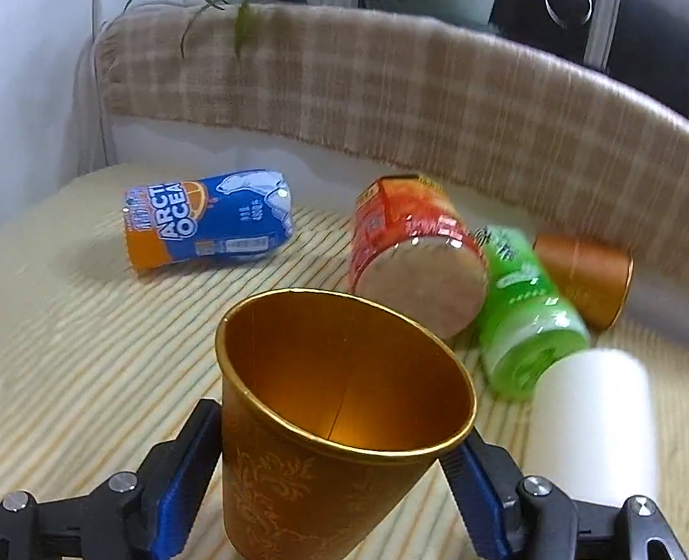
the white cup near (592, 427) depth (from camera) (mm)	137
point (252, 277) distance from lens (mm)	288
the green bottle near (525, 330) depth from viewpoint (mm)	195
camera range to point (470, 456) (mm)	85
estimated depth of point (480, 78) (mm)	267
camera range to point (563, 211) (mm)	296
